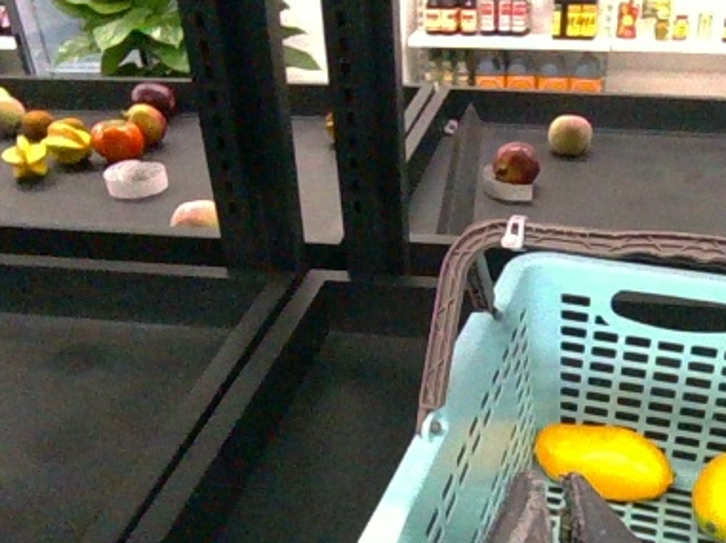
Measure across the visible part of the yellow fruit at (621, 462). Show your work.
Physical span ≈ 11.3 cm
Opposite edges: (537, 459), (670, 465)
Span in pixels = √((670 − 537)² + (465 − 459)²) = 133 px
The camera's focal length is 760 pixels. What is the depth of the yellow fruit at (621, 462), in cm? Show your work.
Distance = focal length × physical span / span in pixels = 760 × 11.3 / 133 = 64.6 cm
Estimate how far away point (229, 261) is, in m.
0.90
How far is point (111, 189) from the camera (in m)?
1.26
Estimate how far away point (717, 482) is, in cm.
60.5
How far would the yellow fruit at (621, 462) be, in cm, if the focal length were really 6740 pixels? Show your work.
Distance = focal length × physical span / span in pixels = 6740 × 11.3 / 133 = 572.6 cm
